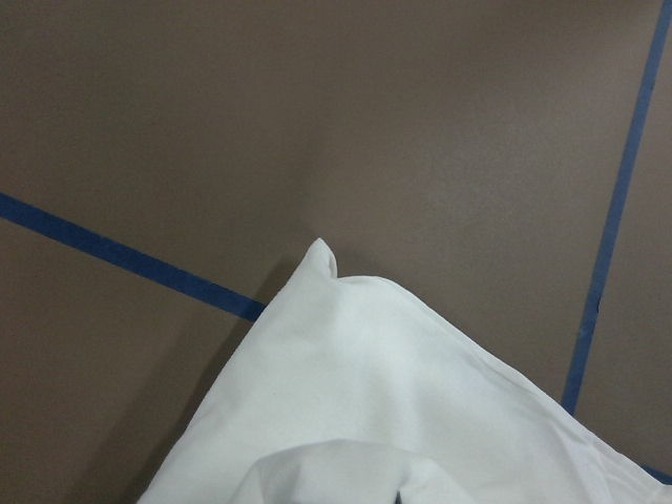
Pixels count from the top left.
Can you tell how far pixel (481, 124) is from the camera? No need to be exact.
288 mm

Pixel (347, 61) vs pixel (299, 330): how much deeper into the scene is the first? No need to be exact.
46 mm

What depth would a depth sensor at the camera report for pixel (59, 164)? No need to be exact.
226 mm

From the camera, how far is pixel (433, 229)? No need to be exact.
269 mm

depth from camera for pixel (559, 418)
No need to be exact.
259 mm

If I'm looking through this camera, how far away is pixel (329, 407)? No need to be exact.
223 mm

